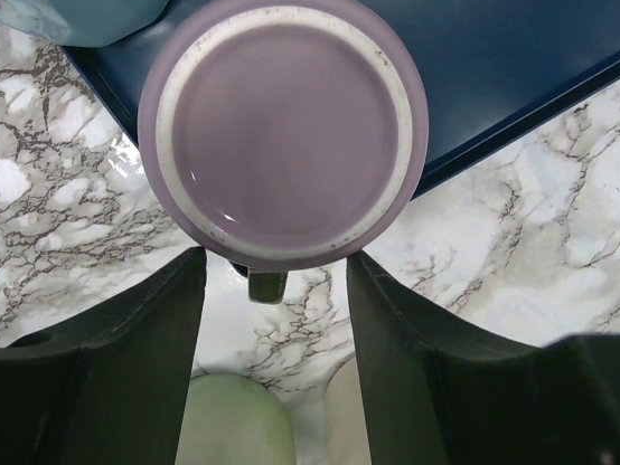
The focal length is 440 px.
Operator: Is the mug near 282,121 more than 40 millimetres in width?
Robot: Yes
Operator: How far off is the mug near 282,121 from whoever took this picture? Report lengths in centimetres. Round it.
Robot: Roughly 12 centimetres.
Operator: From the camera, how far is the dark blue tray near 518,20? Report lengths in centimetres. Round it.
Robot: The depth is 19 centimetres.
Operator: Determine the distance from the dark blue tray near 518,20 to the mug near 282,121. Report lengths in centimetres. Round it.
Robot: 14 centimetres
